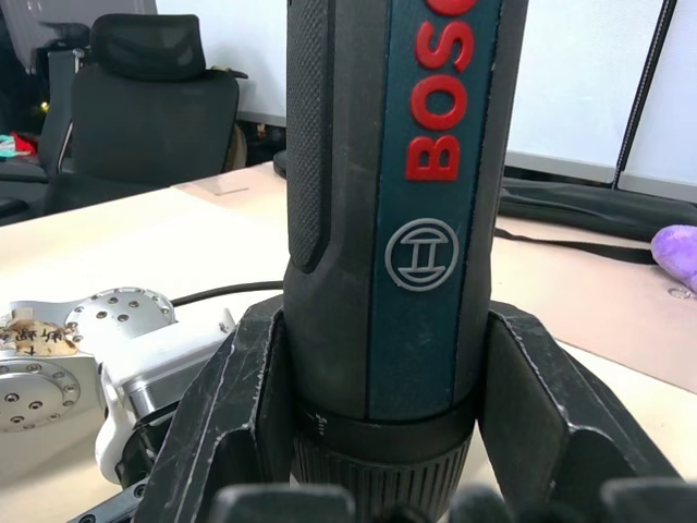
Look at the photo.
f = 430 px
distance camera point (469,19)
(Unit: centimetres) 5.9 cm
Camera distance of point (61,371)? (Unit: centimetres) 20.6 cm
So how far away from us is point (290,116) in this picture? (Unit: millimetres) 66 mm
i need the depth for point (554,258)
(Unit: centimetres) 46.6 cm
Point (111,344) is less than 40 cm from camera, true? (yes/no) Yes
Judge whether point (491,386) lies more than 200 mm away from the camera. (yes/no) No
